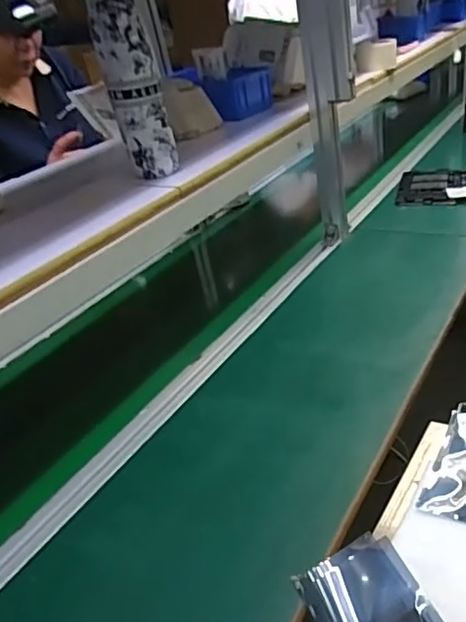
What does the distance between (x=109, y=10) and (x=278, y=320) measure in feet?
1.399

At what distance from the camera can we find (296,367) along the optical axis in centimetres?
81.2

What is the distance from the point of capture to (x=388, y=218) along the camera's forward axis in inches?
49.28

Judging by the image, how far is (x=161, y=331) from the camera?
1.292 meters

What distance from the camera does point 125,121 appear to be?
834 millimetres

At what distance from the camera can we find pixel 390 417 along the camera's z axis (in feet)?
2.211

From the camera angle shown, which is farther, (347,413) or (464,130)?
(464,130)

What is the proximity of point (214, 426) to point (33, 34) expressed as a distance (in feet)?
3.585

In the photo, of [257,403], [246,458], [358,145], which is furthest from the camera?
[358,145]

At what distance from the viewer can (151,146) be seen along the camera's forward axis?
2.781 feet

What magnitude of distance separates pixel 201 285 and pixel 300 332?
1.736ft

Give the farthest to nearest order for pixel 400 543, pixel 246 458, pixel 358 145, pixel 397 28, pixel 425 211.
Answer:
pixel 358 145 > pixel 397 28 > pixel 425 211 > pixel 246 458 > pixel 400 543

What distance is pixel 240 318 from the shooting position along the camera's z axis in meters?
0.948

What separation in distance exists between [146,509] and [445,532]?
1.080 ft

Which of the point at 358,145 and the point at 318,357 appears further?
the point at 358,145

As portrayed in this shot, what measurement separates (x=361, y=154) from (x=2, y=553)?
1.969 metres

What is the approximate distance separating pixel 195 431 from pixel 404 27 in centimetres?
142.0

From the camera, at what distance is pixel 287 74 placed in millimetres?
1194

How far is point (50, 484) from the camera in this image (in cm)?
67.7

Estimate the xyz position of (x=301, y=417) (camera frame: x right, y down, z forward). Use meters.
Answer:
(0.089, 0.140, 0.719)

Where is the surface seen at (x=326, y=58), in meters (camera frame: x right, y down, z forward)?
(0.166, -0.400, 1.032)

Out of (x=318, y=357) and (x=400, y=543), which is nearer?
(x=400, y=543)

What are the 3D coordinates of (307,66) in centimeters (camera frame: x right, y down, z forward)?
(13.7, -39.2, 105.2)
